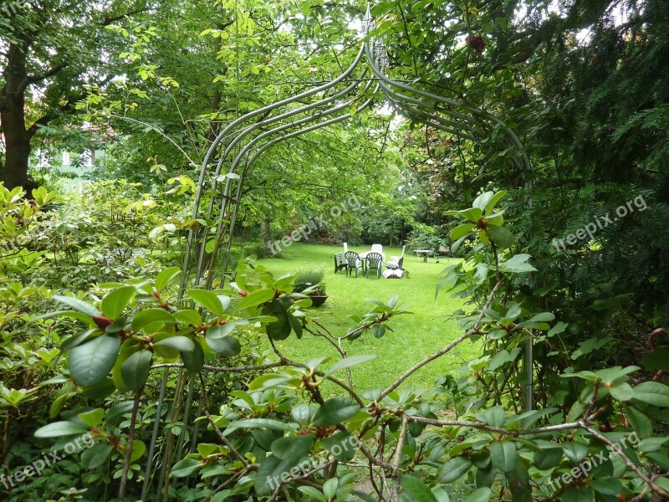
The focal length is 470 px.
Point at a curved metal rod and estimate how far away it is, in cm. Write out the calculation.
Position in the image: (230, 129)
Edge pixels: (177, 297), (363, 46)
Span in pixels = √((363 − 177)² + (297 − 46)²) = 312 px
True span ≈ 141.3 cm
Distance from the camera = focal length × true span ÷ span in pixels = 470 × 141.3 ÷ 312 = 212.9 cm
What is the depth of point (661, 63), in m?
1.659
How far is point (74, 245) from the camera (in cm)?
332.9
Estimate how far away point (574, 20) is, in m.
1.954
